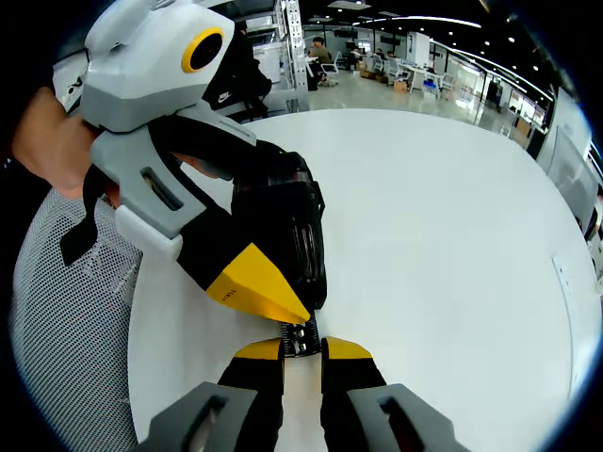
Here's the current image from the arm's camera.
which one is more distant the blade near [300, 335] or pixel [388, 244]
Pixel [388, 244].
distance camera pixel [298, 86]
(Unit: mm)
Approx. 803 mm.
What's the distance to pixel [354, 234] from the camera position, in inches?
Approx. 6.8 in.
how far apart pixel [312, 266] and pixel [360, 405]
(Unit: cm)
Approx. 7.4 cm.
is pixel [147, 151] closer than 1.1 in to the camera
No.
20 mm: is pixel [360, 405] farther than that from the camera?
Yes.
